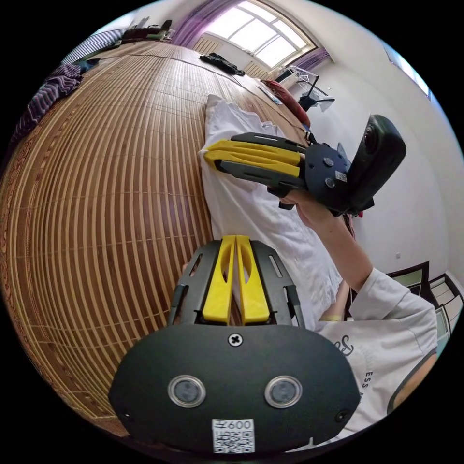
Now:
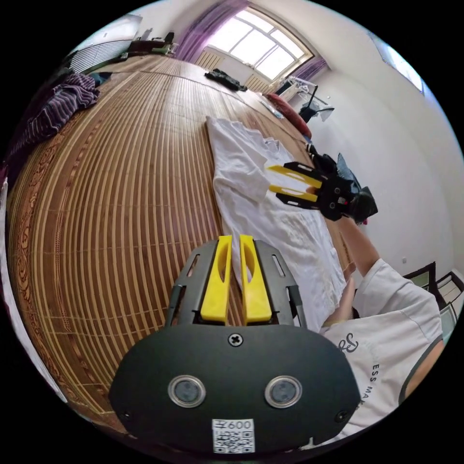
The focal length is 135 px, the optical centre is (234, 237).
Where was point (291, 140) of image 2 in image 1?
[290, 126]
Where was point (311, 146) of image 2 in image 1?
[310, 134]
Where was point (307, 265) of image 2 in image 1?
[306, 260]
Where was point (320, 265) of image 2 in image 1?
[319, 260]
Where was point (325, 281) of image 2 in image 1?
[323, 276]
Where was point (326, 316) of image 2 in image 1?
[322, 312]
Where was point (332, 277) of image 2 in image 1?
[330, 272]
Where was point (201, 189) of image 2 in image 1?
[185, 173]
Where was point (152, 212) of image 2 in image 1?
[120, 203]
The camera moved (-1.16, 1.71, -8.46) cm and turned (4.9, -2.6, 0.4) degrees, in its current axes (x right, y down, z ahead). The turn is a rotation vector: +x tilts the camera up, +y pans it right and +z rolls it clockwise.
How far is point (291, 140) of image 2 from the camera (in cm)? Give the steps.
Match in image 1: (290, 126)
Lens distortion: too large to triangulate
Depth by eye ≈ 154.0 cm
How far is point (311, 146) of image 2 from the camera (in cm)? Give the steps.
Match in image 1: (310, 134)
Lens distortion: too large to triangulate
Depth by eye ≈ 161.7 cm
